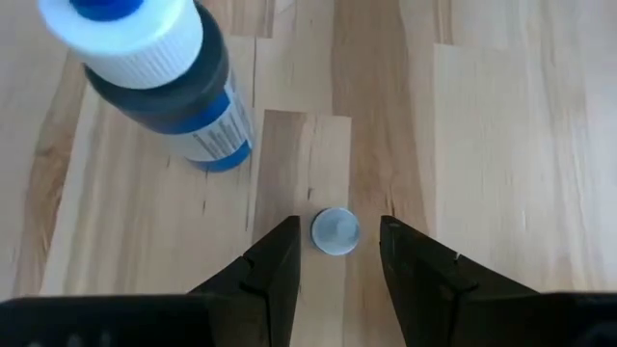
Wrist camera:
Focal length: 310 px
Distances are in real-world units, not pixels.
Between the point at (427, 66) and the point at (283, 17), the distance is 3 in.
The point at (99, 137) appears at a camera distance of 6 in.
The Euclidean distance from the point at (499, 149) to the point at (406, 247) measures 4 in.
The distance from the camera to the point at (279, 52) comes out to 6 in.
